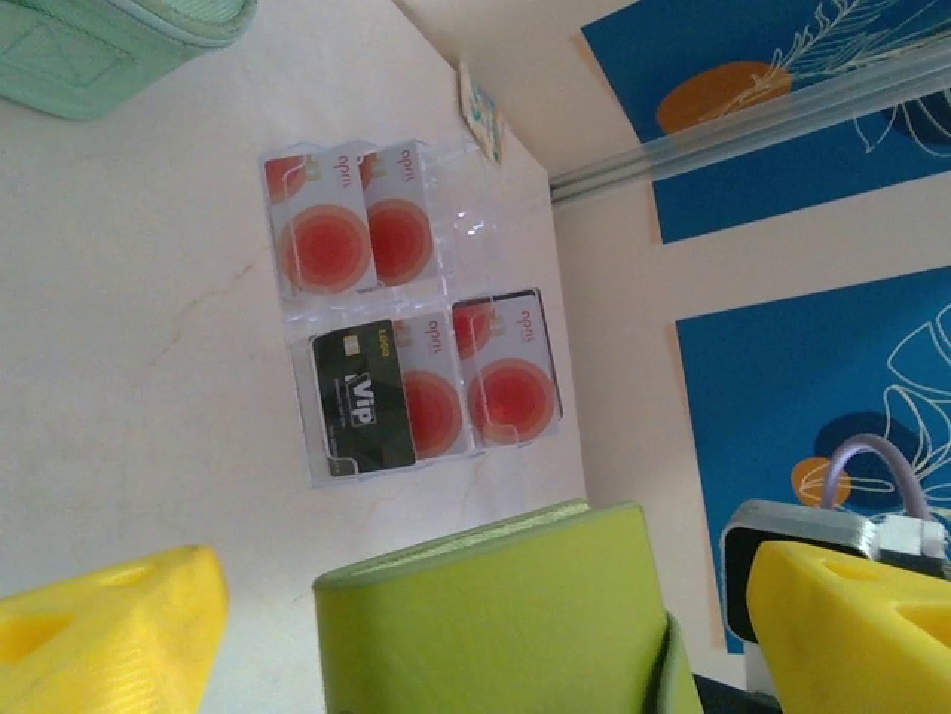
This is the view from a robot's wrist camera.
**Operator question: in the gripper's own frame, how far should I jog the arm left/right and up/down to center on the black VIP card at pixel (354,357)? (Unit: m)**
It's 0.075 m to the left and 0.077 m down in the gripper's frame.

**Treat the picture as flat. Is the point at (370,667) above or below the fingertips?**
In the picture, the point at (370,667) is below the fingertips.

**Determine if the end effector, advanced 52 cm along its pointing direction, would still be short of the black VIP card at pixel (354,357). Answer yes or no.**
No

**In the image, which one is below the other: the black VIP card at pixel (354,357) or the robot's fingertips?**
In the image, the robot's fingertips are below the black VIP card at pixel (354,357).

